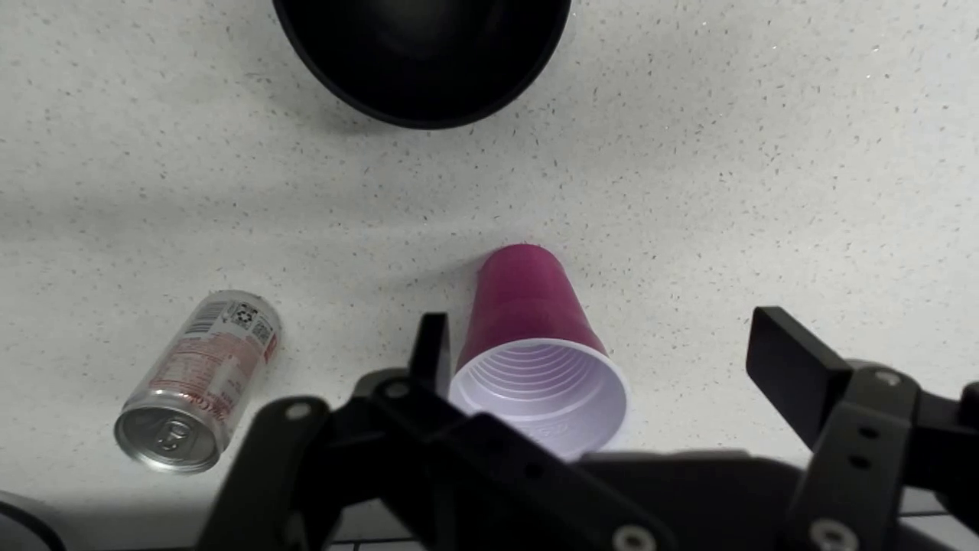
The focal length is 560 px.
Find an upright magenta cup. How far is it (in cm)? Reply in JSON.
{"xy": [527, 307], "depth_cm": 28.1}
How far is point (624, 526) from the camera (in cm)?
7.0
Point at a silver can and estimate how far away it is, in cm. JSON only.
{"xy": [202, 378], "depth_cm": 30.4}
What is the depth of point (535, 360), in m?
0.33
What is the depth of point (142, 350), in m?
0.40
